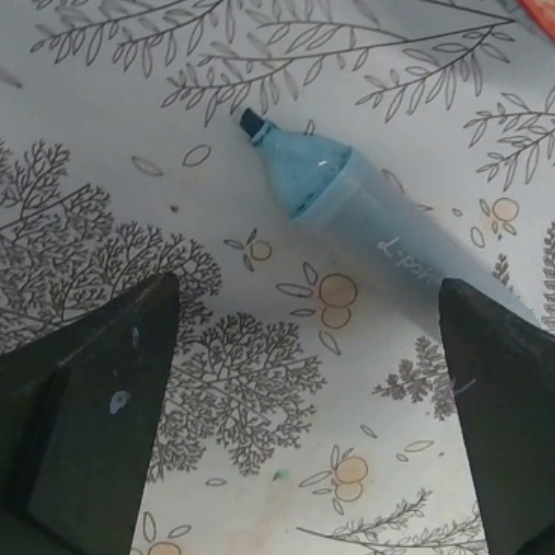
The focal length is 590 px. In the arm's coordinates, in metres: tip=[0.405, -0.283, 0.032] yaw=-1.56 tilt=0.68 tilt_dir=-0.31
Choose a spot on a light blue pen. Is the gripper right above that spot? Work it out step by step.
Light blue pen: at (326, 184)
Spot straight below the gripper: (298, 279)
Offset right in the image: about 0.003 m
Offset up in the image: about 0.029 m
Image right, in the arm's axes = (cos(yaw), sin(yaw)) = (cos(-1.56), sin(-1.56)) = (0.011, -1.000)
Image up, in the arm's axes = (-sin(yaw), cos(yaw)) = (1.000, 0.011)
Move = offset right * image right + offset up * image up = 0.003 * (0.011, -1.000) + 0.029 * (1.000, 0.011) = (0.029, -0.003) m
Target = tip + move = (0.405, -0.283) + (0.029, -0.003) = (0.434, -0.286) m
Distance to move = sqrt(0.029^2 + (-0.003)^2) = 0.029 m
Lined up (within 0.02 m)? 0.029 >= 0.02, so no
